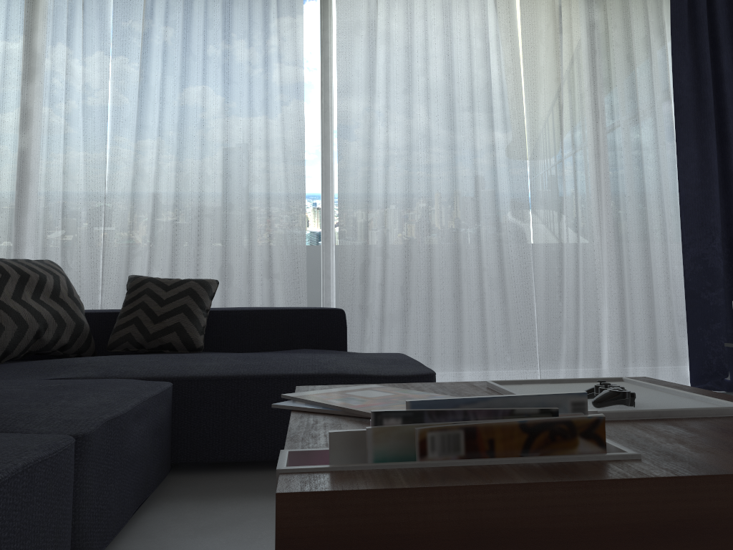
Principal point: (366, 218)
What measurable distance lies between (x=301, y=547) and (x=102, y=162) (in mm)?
3322

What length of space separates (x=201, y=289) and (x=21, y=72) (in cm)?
181

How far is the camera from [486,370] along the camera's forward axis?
11.5ft

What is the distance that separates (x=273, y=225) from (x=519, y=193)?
1428 mm

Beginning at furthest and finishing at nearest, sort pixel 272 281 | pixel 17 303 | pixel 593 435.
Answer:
1. pixel 272 281
2. pixel 17 303
3. pixel 593 435

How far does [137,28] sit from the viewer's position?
12.1 feet

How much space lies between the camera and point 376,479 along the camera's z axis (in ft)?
2.09

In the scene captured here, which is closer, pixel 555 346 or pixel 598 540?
pixel 598 540

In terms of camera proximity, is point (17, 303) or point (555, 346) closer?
point (17, 303)

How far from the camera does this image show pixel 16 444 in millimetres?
1019

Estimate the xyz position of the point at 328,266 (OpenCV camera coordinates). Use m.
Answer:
(-0.22, 0.27, 3.64)

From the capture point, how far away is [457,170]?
3.63 metres

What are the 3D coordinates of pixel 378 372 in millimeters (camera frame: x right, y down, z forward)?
(39, 507, 2089)

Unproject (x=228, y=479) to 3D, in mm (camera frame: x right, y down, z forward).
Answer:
(-415, 786, 1905)

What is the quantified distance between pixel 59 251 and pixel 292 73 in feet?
5.38

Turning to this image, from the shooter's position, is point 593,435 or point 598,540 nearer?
point 598,540

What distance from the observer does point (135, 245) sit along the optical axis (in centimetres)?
347

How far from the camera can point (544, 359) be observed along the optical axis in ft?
11.7

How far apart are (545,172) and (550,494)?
3289 mm

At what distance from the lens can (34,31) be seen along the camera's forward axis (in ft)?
11.7

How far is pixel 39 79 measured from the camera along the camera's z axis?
3592 mm

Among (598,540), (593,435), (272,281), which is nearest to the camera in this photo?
(598,540)

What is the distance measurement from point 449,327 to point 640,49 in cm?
209
